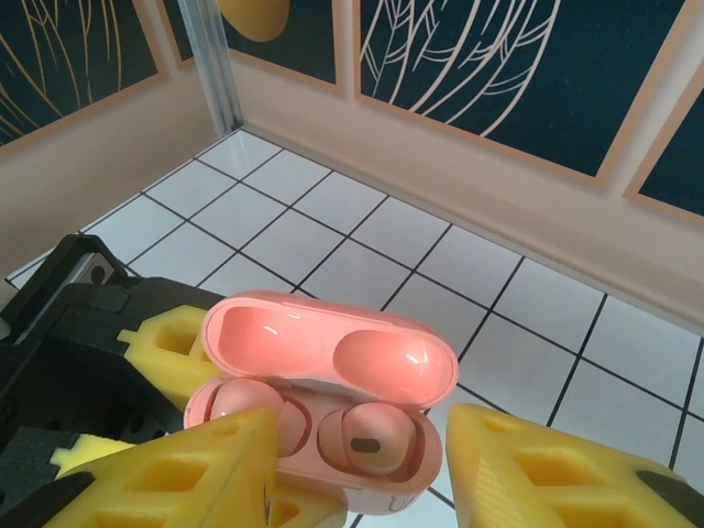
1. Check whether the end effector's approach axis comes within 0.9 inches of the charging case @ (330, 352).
Yes.
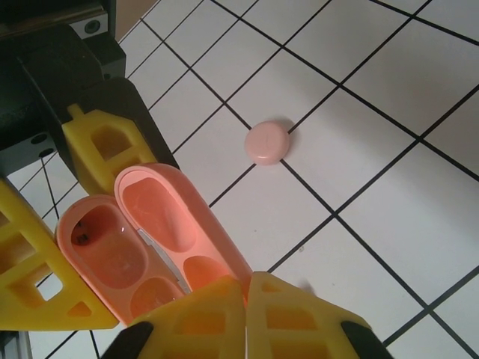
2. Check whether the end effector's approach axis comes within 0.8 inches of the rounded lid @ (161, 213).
No.
